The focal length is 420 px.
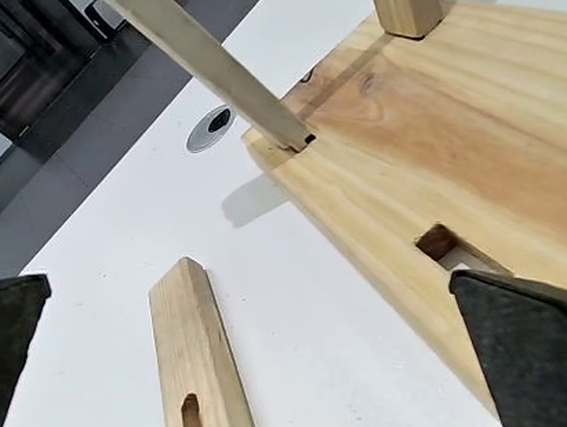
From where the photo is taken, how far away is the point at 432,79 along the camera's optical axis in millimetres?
231

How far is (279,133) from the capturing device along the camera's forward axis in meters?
0.243

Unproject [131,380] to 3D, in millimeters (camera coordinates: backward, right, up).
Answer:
(-259, -99, -109)

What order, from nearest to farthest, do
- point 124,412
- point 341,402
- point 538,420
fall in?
1. point 538,420
2. point 341,402
3. point 124,412

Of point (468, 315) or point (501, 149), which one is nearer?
point (468, 315)

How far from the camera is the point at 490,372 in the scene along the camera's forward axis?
78mm

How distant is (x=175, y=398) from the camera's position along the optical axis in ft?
0.648

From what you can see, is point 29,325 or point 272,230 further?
point 272,230

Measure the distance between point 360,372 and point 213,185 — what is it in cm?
23.1

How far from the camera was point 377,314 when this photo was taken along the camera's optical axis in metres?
0.188

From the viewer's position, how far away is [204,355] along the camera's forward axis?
0.205m

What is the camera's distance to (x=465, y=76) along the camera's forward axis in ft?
0.713

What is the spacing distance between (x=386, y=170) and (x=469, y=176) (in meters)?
0.040

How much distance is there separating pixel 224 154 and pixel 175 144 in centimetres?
10.3

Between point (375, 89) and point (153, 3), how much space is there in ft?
0.409

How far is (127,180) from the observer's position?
1.578ft

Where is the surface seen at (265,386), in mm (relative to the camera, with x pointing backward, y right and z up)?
(-194, -9, -84)

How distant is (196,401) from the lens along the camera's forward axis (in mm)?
195

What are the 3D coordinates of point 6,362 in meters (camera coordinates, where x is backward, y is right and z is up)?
(-0.076, -0.053, -0.028)

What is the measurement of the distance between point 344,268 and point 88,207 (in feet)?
1.240

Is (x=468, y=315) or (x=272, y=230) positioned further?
(x=272, y=230)

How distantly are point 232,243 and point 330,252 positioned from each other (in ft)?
0.281

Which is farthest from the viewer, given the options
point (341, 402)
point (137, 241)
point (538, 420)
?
point (137, 241)
